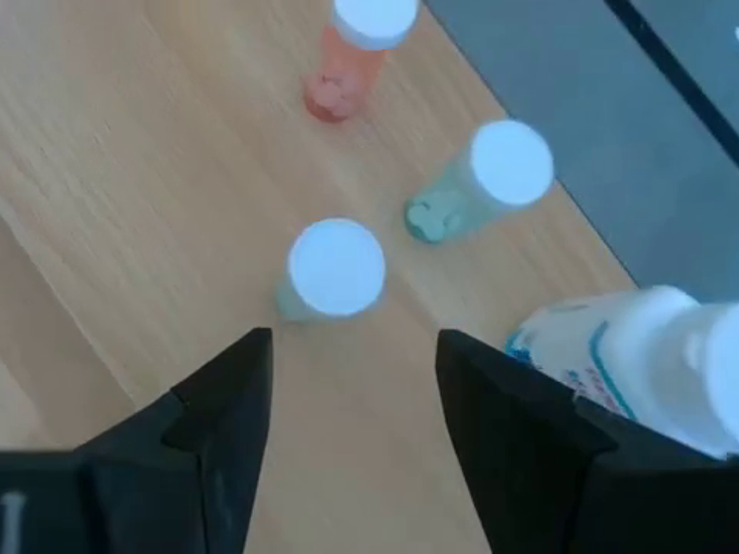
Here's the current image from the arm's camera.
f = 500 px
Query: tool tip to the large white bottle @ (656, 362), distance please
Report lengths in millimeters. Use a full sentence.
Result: The distance separating the large white bottle @ (656, 362) from the fingertips is 89 mm.
